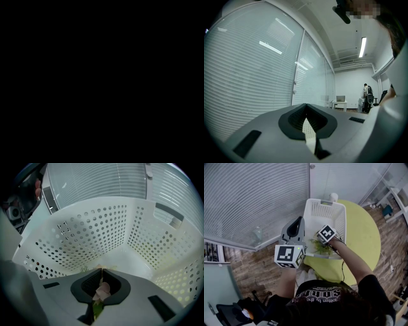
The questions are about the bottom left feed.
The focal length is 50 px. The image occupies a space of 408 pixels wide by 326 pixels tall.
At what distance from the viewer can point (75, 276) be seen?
0.066 m

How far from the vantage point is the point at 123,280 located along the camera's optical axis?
0.184ft

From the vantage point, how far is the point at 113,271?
3.50 inches

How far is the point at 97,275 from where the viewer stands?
0.293 feet

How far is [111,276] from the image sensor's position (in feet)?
0.244

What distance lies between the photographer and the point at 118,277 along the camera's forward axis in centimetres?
6.5

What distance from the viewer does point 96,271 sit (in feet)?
0.307

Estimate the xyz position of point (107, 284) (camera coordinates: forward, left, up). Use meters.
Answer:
(0.083, -0.012, -0.084)

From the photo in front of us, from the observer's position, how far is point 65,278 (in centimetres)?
5.2

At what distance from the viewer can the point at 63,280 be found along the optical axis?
1.88 inches

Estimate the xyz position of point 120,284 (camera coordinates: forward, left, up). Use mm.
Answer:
(52, -26, -55)
